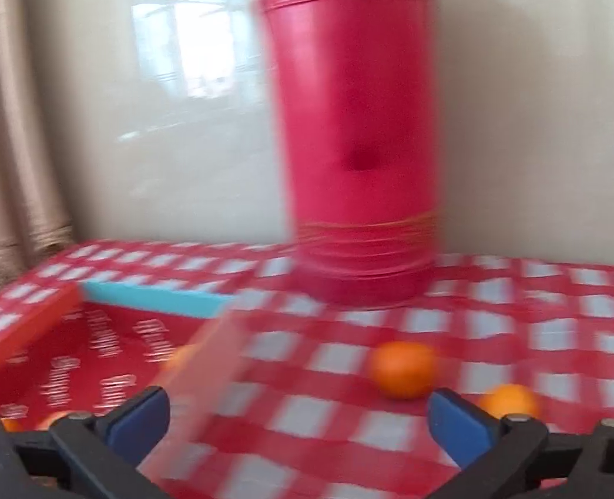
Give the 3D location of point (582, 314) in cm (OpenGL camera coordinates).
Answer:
(23.6, -5.0, -31.8)

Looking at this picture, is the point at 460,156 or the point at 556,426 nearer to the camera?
the point at 556,426

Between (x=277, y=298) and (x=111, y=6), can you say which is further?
(x=111, y=6)

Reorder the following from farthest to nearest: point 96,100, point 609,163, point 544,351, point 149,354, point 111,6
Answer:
point 96,100, point 111,6, point 609,163, point 149,354, point 544,351

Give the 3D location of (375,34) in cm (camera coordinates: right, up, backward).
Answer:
(4.9, 15.5, -28.5)

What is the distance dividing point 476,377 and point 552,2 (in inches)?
14.57

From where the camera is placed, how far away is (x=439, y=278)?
40.6 centimetres

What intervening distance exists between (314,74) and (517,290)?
0.255m

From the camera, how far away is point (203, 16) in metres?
0.483

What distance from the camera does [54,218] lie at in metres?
0.641

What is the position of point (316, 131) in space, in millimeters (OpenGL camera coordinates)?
(8, 92, -330)

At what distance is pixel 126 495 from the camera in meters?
0.056

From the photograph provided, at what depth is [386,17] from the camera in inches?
11.23

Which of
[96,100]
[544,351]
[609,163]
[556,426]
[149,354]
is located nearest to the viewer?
[556,426]

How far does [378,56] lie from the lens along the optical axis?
29.2 cm

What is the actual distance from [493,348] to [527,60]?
290mm

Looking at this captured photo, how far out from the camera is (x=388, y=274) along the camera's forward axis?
36.4 cm

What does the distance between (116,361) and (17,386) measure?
88 millimetres

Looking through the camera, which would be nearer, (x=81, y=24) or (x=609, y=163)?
(x=609, y=163)

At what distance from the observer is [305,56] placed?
0.306 metres

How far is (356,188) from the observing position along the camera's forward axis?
1.117 feet

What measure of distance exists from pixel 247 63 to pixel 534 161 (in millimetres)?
342

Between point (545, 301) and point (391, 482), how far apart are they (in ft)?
0.755
